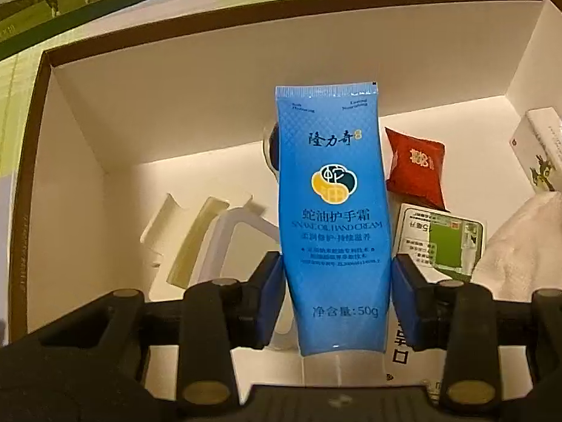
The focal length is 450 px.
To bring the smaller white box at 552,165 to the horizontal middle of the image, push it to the left.
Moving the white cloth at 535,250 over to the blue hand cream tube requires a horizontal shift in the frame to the left.
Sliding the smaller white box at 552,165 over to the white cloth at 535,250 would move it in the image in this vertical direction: down.
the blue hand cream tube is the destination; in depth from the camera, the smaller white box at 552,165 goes closer
